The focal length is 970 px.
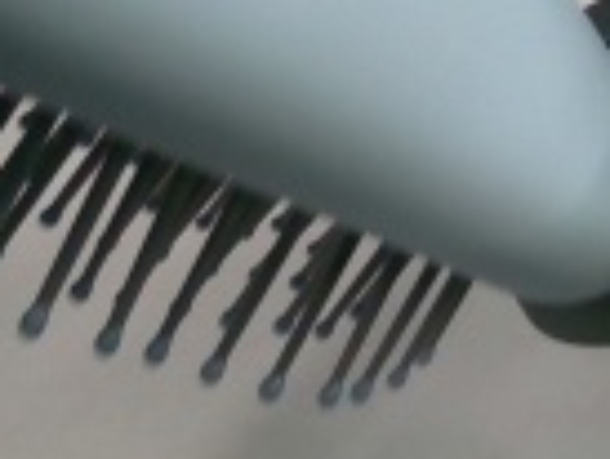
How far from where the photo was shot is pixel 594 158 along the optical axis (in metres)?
0.09

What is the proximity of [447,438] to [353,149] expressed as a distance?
0.14 meters

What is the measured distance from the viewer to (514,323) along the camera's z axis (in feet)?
0.74

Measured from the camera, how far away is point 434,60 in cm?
8.0

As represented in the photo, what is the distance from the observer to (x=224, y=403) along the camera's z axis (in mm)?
190

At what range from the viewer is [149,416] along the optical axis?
0.601ft

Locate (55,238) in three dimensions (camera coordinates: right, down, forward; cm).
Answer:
(-5.2, 0.2, 20.0)

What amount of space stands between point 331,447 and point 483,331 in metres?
0.05

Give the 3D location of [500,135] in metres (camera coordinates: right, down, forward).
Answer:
(0.017, -0.008, 0.085)

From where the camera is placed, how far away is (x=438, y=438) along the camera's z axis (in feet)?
0.66

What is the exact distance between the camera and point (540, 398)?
0.710 feet

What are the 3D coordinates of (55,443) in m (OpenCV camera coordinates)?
(-0.045, 0.038, 0.174)

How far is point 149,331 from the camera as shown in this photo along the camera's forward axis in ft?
0.64

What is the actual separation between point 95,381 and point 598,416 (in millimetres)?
111

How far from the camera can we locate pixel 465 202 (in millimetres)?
86
